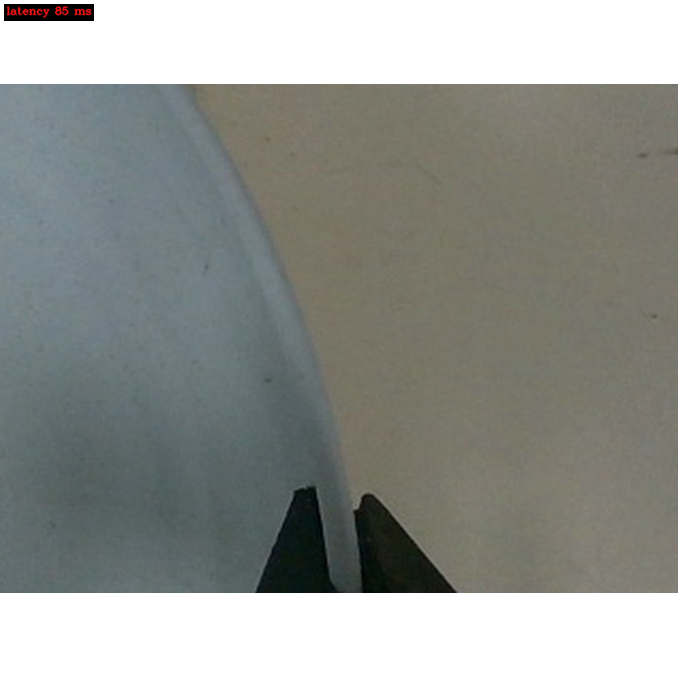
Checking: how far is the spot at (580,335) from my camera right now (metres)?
0.191
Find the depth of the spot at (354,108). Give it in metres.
0.205
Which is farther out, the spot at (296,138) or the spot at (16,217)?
spot at (296,138)
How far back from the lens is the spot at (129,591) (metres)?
0.120
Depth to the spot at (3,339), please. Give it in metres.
0.129
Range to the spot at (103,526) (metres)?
0.122
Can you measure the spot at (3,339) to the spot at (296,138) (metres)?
0.101
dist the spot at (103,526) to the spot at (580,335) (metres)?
0.113
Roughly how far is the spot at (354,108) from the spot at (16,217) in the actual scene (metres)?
0.100
